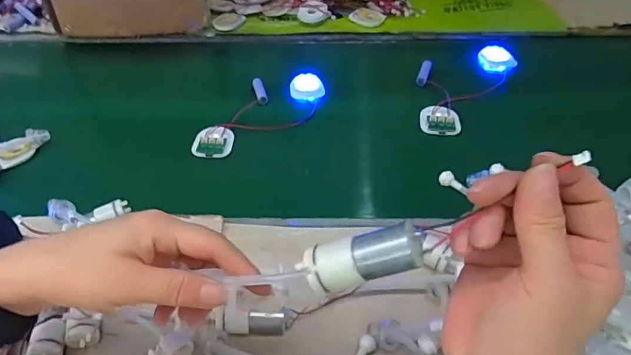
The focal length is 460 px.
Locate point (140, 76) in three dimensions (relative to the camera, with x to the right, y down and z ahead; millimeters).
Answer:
(-336, -194, 869)

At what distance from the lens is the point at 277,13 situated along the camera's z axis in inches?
32.85

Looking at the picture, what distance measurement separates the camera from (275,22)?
0.819 m

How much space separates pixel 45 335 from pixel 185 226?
0.663 feet

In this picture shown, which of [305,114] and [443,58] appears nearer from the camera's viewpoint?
[305,114]

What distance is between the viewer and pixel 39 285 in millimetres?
238

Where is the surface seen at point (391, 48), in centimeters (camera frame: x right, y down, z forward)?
(11.8, -20.4, 74.1)

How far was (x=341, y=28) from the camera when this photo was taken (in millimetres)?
818

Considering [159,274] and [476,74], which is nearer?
[159,274]

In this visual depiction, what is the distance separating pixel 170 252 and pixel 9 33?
2.456 ft

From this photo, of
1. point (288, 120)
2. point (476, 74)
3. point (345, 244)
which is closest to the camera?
point (345, 244)

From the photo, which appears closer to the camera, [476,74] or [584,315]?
[584,315]

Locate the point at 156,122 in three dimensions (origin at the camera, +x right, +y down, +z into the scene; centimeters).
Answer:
(-32.6, -11.2, 92.7)

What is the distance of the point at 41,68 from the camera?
31.86 inches

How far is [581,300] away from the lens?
21.2cm

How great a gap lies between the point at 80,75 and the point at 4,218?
0.614 meters

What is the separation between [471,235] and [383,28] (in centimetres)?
64.6

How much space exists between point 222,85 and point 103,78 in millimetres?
224

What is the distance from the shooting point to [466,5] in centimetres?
87.8

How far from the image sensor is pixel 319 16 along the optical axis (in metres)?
0.808

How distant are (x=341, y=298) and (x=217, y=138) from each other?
27.2 centimetres

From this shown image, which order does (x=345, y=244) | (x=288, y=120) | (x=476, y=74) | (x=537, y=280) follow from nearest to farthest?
(x=537, y=280) → (x=345, y=244) → (x=288, y=120) → (x=476, y=74)

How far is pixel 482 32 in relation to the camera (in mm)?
807
